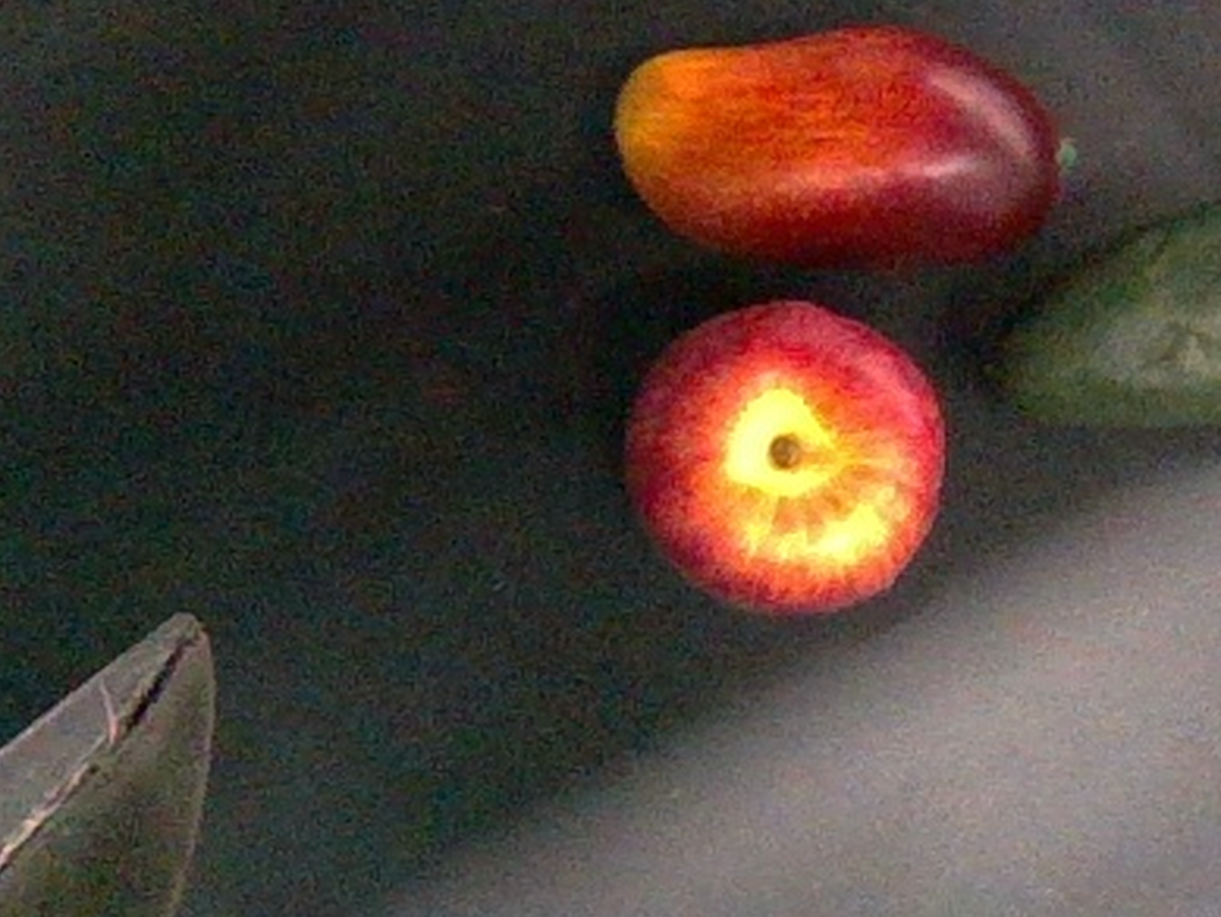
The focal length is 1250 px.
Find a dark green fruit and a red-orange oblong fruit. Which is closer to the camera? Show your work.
Dark green fruit: pixel (1203, 312), depth ≈ 30.0 cm
Red-orange oblong fruit: pixel (842, 142), depth ≈ 33.2 cm
Depths: 30.0 < 33.2
Closer: dark green fruit
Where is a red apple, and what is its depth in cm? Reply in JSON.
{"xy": [786, 453], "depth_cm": 28.8}
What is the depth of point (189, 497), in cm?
39.1
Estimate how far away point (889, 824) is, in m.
0.326
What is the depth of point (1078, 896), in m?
0.313
